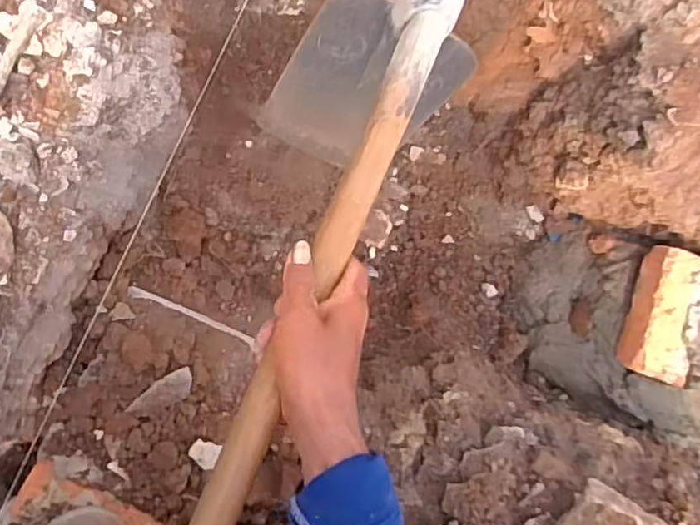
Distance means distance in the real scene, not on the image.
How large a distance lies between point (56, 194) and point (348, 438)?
0.380 m

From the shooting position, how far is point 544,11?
817 millimetres

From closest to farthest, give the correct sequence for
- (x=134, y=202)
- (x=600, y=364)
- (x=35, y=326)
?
(x=35, y=326) < (x=134, y=202) < (x=600, y=364)

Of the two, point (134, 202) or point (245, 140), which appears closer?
point (134, 202)

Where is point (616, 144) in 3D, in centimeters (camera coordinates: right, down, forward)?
(30.7, -14.4, 76.3)

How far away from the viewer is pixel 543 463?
70.2 cm

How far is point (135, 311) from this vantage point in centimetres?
71.7

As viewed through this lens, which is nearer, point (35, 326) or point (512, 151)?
point (35, 326)

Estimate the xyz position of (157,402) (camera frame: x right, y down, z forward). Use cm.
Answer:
(-22.0, 15.5, 68.8)

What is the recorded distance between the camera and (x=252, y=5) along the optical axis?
0.863 metres

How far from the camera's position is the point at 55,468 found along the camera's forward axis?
653 mm

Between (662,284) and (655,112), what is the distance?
23.4 centimetres

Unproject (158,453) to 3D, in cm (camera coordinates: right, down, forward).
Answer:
(-21.7, 20.9, 68.7)

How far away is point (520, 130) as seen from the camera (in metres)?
0.895

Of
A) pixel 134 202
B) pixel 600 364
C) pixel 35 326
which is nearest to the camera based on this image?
pixel 35 326

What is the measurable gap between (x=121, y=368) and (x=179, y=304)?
130mm

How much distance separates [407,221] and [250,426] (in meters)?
0.548

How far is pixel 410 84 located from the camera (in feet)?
1.788

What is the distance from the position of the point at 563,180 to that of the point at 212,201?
46.2 cm

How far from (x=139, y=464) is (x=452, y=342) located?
1.465 feet

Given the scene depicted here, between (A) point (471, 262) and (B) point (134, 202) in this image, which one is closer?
(B) point (134, 202)

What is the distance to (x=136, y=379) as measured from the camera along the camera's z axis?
689 mm

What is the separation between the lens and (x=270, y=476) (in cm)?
71.8
